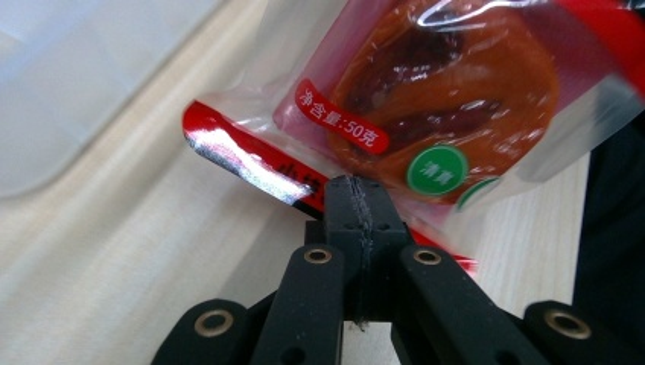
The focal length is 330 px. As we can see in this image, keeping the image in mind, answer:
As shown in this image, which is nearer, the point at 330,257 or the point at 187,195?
the point at 330,257

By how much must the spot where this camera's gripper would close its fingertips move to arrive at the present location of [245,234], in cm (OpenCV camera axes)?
(-3.8, 1.2, 1.0)

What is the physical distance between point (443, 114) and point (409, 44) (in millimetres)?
24

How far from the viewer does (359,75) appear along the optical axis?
0.295ft

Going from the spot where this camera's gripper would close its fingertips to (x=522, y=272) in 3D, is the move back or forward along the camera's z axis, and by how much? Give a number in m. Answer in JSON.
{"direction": "forward", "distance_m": 0.019}

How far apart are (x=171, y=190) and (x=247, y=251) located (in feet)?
0.12

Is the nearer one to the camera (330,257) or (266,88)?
(330,257)

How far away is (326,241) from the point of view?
0.248ft

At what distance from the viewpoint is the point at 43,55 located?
85 mm

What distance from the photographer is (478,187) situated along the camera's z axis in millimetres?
113

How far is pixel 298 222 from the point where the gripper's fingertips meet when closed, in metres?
0.03

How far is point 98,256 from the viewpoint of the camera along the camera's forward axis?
11.3 cm

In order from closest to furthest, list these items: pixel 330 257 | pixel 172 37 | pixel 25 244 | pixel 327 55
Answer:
1. pixel 330 257
2. pixel 327 55
3. pixel 25 244
4. pixel 172 37

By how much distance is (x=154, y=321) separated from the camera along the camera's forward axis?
10.8 centimetres

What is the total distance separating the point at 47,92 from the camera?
3.67 inches

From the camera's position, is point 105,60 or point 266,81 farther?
point 266,81

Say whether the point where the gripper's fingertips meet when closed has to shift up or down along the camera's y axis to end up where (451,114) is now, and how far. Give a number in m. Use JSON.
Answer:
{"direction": "up", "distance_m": 0.029}

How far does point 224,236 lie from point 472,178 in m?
0.09

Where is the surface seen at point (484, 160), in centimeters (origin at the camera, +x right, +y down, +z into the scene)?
(5.3, -0.7, 10.8)

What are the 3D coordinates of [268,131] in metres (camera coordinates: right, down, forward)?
(-0.016, -0.015, 0.096)

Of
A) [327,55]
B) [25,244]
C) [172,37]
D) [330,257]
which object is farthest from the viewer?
[172,37]

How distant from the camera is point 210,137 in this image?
0.09 m

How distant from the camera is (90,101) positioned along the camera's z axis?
0.366 feet

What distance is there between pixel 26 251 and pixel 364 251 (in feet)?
0.38

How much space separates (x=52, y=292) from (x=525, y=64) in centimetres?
16.6

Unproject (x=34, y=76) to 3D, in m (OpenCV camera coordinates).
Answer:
(-0.076, -0.028, 0.086)

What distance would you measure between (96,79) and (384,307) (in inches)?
4.50
